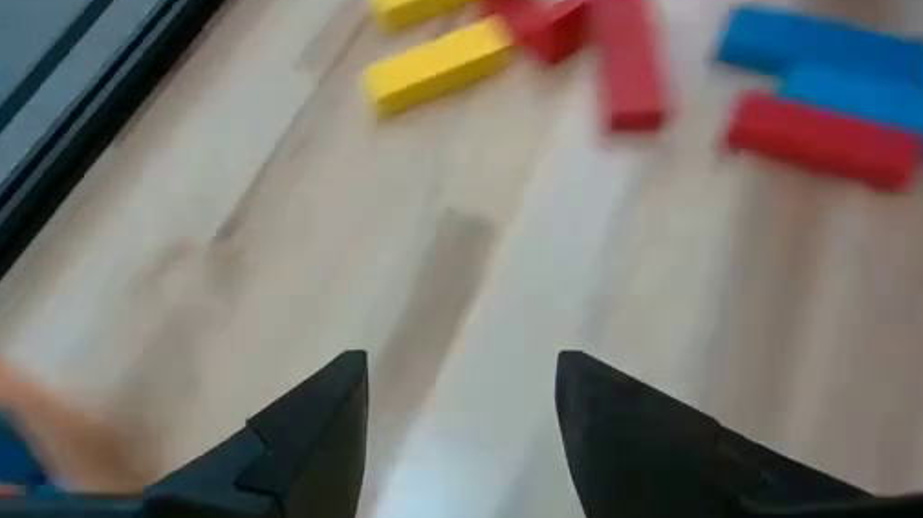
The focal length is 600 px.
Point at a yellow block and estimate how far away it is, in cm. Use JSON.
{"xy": [456, 59], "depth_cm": 30.5}
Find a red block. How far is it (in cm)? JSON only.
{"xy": [848, 147], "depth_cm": 25.3}
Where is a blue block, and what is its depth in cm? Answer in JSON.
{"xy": [775, 41], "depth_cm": 28.2}
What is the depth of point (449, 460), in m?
0.23
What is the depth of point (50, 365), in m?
0.28
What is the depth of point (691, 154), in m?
0.28
